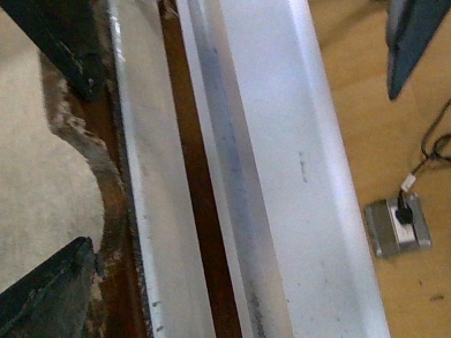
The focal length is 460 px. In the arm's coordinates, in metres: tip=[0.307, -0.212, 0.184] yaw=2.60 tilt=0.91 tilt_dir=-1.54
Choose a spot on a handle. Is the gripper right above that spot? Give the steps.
Handle: at (224, 151)
Where the gripper would land: (373, 258)
Offset right in the image ≈ -0.031 m
Offset up in the image ≈ 0.032 m
Image right, in the arm's axes = (cos(yaw), sin(yaw)) = (cos(2.60), sin(2.60)) = (-0.857, 0.516)
Image up, in the arm's axes = (-sin(yaw), cos(yaw)) = (-0.516, -0.857)
Move = offset right × image right + offset up × image up = -0.031 × (-0.857, 0.516) + 0.032 × (-0.516, -0.857) = (0.010, -0.043) m
Goal = tip + move = (0.307, -0.212) + (0.010, -0.043) = (0.317, -0.255) m
Length of the move = √(0.010² + (-0.043)²) = 0.044 m
Lined up (within 0.02 m)? 0.044 ≥ 0.02, so no
